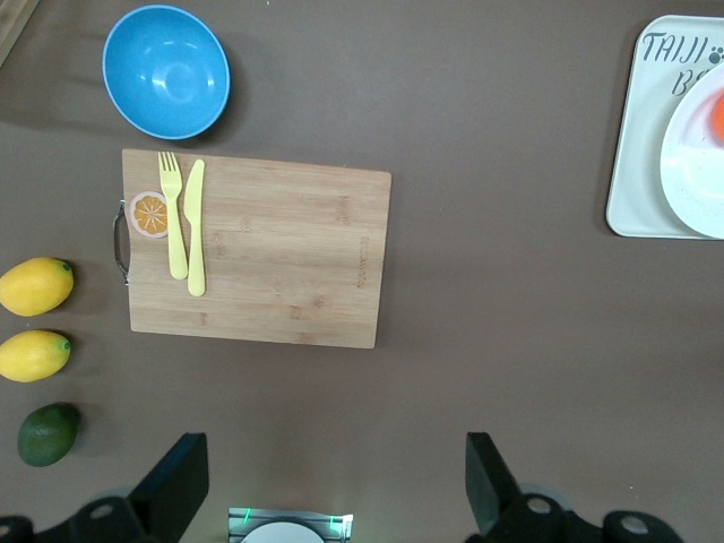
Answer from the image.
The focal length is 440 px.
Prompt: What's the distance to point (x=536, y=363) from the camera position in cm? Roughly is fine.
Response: approximately 64 cm

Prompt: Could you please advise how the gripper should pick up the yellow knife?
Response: Gently, across the middle of its handle.

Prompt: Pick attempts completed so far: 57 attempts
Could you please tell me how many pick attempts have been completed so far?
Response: So far, 57 pick attempts have been completed.

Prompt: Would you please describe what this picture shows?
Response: The picture shows a grey-brown tabletop seen from above, with a blue bowl, a wooden board holding a yellow fork and knife and a citrus slice, two yellow lemons, a dark green fruit, a white tray with a white dish, and black gripper parts at the bottom edge.

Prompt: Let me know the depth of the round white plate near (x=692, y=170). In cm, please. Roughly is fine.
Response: approximately 57 cm

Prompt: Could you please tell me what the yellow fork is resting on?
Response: The yellow fork is resting on the wooden cutting board.

